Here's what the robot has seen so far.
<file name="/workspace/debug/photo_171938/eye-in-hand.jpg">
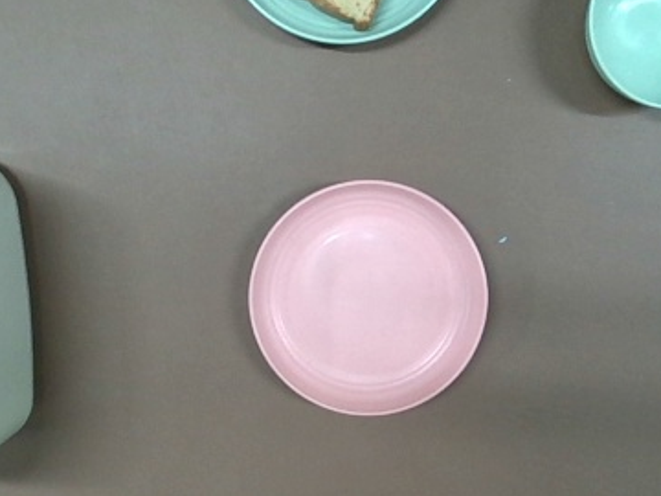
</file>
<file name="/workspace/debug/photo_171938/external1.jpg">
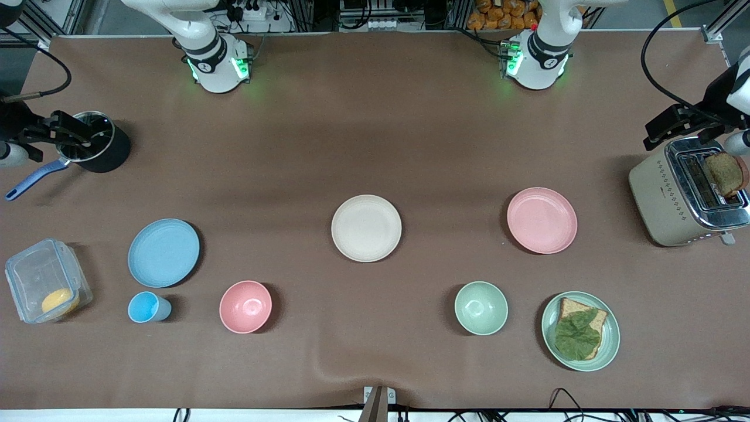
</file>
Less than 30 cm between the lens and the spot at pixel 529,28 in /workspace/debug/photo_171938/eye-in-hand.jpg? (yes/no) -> no
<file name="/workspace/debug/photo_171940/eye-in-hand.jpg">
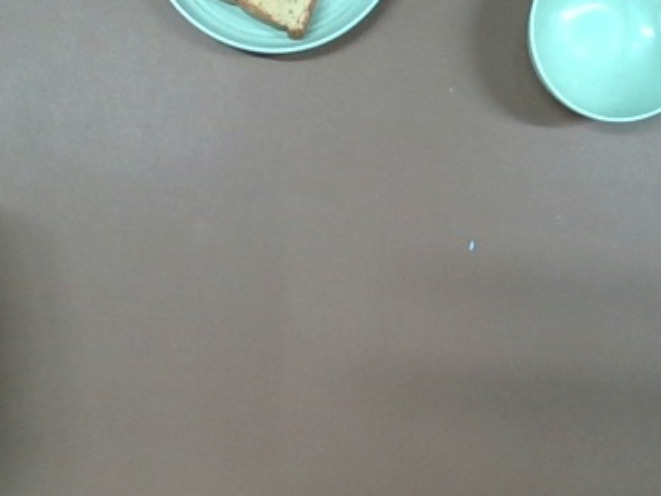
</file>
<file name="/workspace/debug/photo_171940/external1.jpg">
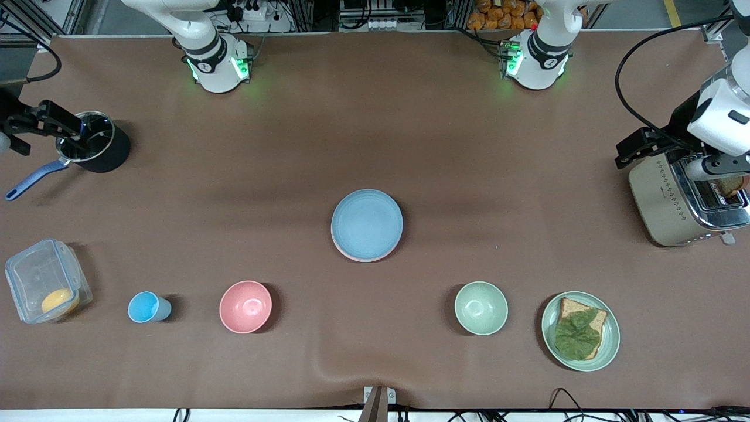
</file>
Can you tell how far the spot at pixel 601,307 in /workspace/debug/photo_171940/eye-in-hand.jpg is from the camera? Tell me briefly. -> Roughly 59.2 cm.
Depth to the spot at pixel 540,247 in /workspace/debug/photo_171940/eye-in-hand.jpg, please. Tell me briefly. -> 58.7 cm, roughly.
